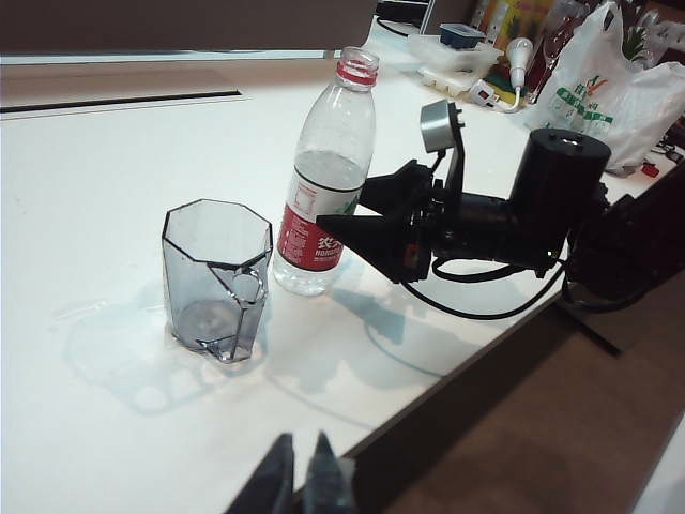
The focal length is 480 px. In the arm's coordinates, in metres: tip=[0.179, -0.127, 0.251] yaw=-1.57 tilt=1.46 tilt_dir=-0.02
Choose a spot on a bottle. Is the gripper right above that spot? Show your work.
Bottle: at (334, 152)
Where the gripper would land: below the image
Gap right in the image ≈ 0.008 m
Gap up in the image ≈ 0.310 m
Image right, in the arm's axes = (cos(yaw), sin(yaw)) = (cos(-1.57), sin(-1.57)) = (0.001, -1.000)
Image up, in the arm's axes = (-sin(yaw), cos(yaw)) = (1.000, 0.001)
Move = gap right × image right + gap up × image up = 0.008 × (0.001, -1.000) + 0.310 × (1.000, 0.001) = (0.310, -0.008) m
New position = tip + move = (0.179, -0.127) + (0.310, -0.008) = (0.489, -0.135) m
Distance to move = √(0.310² + (-0.008)²) = 0.310 m
Lined up (within 0.02 m)? 0.310 ≥ 0.02, so no
